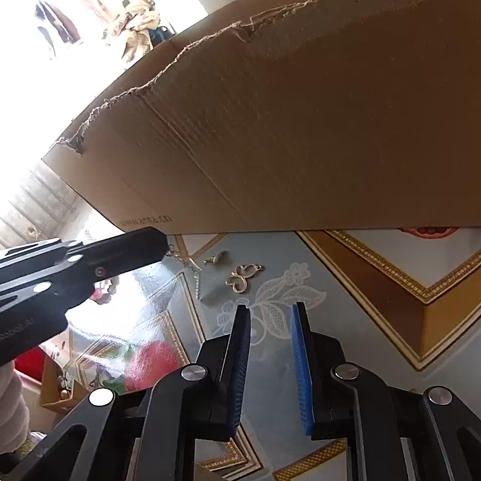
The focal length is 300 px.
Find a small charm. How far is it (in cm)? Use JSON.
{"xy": [242, 271], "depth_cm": 18.1}
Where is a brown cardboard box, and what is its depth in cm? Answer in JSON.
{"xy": [354, 93], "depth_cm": 8.7}
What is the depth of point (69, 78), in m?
1.870
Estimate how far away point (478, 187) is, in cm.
10.1
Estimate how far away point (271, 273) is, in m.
0.170
